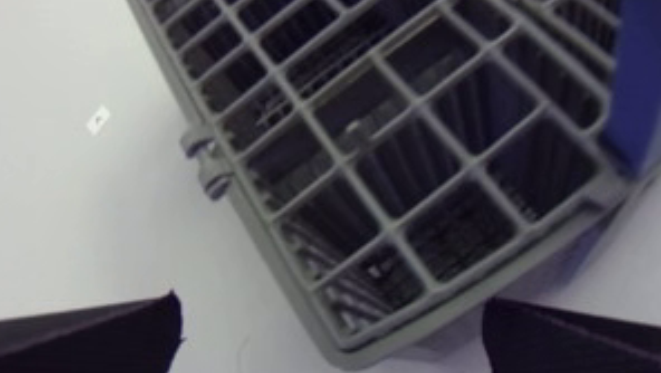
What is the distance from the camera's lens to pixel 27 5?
422 millimetres

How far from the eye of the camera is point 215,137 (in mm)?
116

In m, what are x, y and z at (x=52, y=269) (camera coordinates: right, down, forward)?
(-0.174, 0.052, 0.280)

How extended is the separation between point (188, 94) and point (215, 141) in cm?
1.8

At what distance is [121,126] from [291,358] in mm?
185

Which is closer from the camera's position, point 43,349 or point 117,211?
point 43,349

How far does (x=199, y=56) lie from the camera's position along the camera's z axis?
13.4 centimetres

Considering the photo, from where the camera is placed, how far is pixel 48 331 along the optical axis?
6.5 cm

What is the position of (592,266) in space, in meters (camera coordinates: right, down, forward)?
(0.107, 0.033, 0.185)

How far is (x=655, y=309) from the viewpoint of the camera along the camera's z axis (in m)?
0.170

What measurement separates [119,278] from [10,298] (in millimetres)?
105

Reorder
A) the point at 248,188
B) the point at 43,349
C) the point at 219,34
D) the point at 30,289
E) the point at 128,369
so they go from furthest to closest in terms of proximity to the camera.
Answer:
the point at 30,289
the point at 219,34
the point at 248,188
the point at 128,369
the point at 43,349

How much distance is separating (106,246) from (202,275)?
72 mm

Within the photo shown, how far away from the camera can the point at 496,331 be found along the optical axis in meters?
0.100

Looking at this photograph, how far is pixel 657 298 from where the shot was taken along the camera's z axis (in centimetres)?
17.1

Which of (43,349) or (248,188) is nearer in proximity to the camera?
(43,349)

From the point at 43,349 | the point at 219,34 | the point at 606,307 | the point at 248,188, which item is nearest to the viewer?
the point at 43,349

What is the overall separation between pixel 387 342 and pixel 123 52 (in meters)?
0.311

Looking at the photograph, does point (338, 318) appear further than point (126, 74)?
No

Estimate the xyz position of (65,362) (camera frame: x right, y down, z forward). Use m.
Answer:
(-0.040, 0.027, 0.066)

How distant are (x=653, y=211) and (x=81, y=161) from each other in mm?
324

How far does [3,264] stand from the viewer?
11.77 inches

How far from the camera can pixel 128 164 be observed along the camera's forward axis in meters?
0.287
